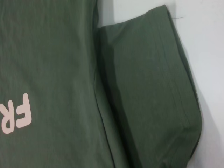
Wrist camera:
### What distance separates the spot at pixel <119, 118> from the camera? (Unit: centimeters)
Measured from the camera, the spot at pixel <119, 118> is 22.9 cm away.

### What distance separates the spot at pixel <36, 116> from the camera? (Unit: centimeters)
Measured from the camera, the spot at pixel <36, 116> is 29.6 cm away.

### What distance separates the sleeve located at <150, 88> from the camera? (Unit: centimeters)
Measured from the camera, the sleeve located at <150, 88> is 21.5 cm away.

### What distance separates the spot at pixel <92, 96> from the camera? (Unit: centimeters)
Measured from the camera, the spot at pixel <92, 96> is 24.7 cm away.

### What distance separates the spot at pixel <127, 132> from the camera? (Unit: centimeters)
Measured from the camera, the spot at pixel <127, 132> is 22.2 cm away.

